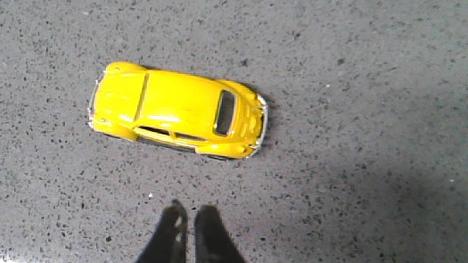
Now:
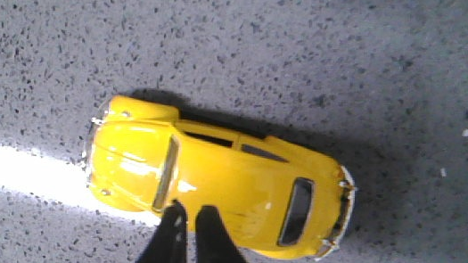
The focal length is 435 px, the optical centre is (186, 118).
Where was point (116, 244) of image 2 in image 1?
[111, 172]
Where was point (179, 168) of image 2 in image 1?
[148, 89]
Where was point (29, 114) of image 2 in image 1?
[53, 88]
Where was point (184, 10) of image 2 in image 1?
[155, 15]
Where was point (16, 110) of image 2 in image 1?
[44, 87]
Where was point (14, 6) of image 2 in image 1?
[47, 22]
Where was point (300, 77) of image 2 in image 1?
[231, 49]
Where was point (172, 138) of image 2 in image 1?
[146, 75]
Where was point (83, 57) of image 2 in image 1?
[90, 49]
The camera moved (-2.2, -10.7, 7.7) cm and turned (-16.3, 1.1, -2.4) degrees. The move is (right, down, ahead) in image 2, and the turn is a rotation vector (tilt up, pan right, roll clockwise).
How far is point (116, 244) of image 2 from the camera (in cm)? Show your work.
Match in image 1: (111, 172)
Lens distortion: small
Corrected for the turn = (111, 172) rotated by (16.3, -1.1, 2.4) degrees = (102, 44)
Shift in y = 44 - 244 = -200 px
Pixels from centre = 44 - 118 = -74 px
Depth = (focal length × move down - pixels from centre × move ahead) / shift = (435 × (-10.7) - (-74) × 7.7) / (-200) = (-4654.5 - (-569.8)) / (-200) = -4084.7 / (-200) = 20.4 cm
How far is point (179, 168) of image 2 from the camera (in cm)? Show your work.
Match in image 1: (148, 89)
Lens distortion: small
Corrected for the turn = (148, 89) rotated by (16.3, -1.1, 2.4) degrees = (141, -43)
Shift in y = -43 - 168 = -211 px
Pixels from centre = -43 - 118 = -161 px
Depth = (focal length × move down - pixels from centre × move ahead) / shift = (435 × (-10.7) - (-161) × 7.7) / (-211) = (-4654.5 - (-1239.7)) / (-211) = -3414.8 / (-211) = 16.2 cm
